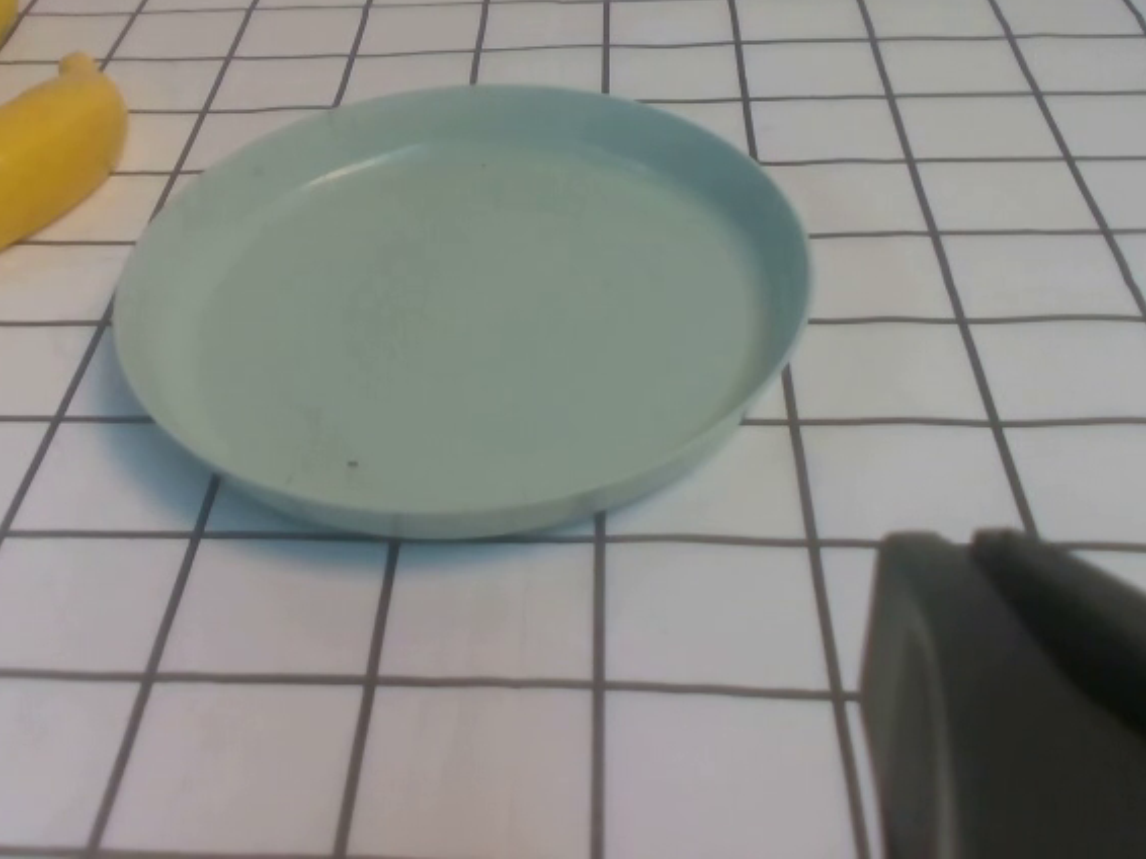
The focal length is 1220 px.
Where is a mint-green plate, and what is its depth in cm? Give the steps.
Location: (444, 313)
Opposite edges: (116, 311), (804, 311)
Size in the image = 804 − 116 = 688 px
True size ≈ 19.4 cm
Depth = focal length × true size / size in the image = 1220 × 19.4 / 688 = 34.4 cm
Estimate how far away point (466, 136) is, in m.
0.433
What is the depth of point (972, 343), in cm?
35.1
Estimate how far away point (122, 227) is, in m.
0.419
